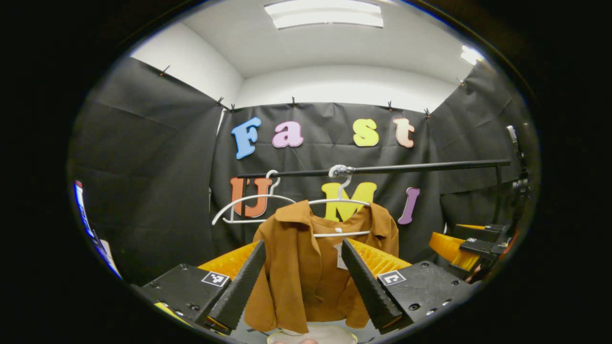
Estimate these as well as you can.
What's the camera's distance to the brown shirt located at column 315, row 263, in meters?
0.266 meters
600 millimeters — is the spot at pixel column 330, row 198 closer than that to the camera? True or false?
false
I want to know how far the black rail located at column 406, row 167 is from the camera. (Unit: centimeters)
25.1 centimeters
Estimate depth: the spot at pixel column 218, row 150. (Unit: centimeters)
90.9 centimeters
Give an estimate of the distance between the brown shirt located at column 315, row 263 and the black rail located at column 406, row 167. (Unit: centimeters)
29.1 centimeters
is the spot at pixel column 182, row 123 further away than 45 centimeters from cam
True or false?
true
